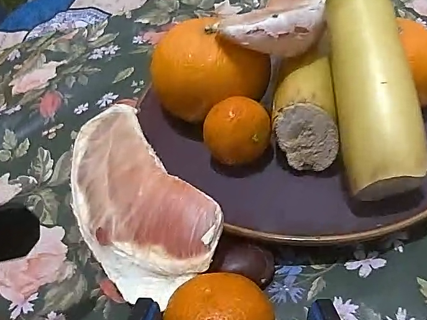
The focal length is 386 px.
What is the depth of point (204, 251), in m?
0.14
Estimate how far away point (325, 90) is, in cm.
17.2
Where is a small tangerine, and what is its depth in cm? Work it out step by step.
Pixel: (238, 130)
Opposite edges: (236, 95), (236, 166)
Span in pixels = 166 - 95 = 71 px
Real span ~ 3.4 cm
Distance = focal length * real span / span in pixels = 386 * 3.4 / 71 = 18.5 cm
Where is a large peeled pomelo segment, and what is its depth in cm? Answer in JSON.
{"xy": [143, 203], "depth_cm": 15.2}
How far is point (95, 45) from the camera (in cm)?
29.7
